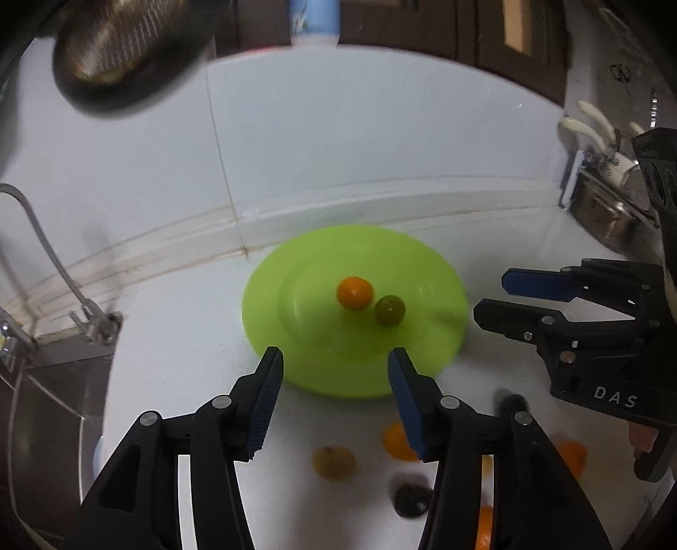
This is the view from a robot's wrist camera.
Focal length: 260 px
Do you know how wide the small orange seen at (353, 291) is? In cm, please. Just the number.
3.3
